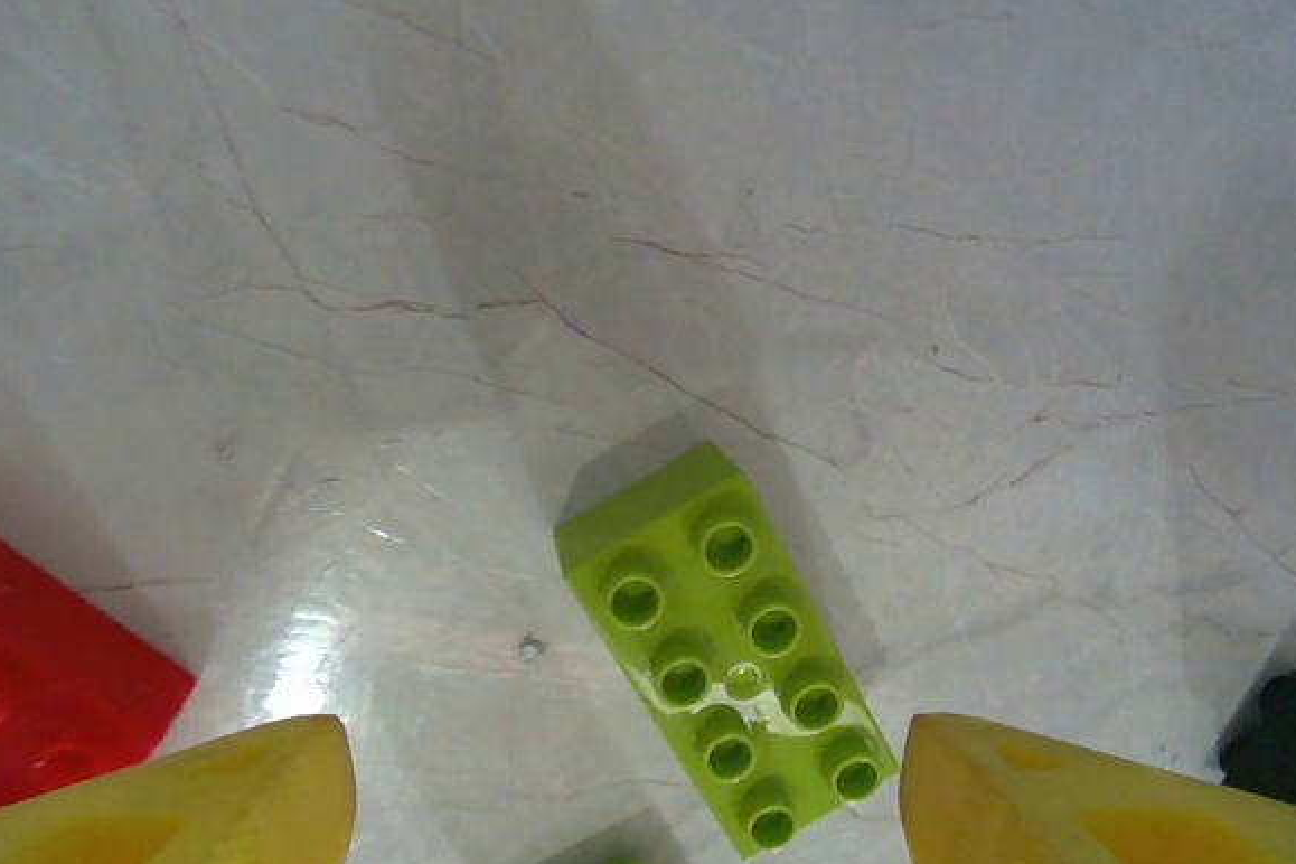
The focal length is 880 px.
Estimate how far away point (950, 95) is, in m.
0.142
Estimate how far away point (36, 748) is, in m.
0.123
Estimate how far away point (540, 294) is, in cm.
14.0
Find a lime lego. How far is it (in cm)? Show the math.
Position in the image: (730, 648)
Edge pixels: (632, 485), (822, 817)
Span in pixels = sqrt((822 - 632)^2 + (817 - 485)^2) = 383 px
True span ≈ 6.5 cm
Depth = focal length * true span / span in pixels = 880 * 6.5 / 383 = 14.9 cm
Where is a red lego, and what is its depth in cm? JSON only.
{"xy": [14, 677], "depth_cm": 12.3}
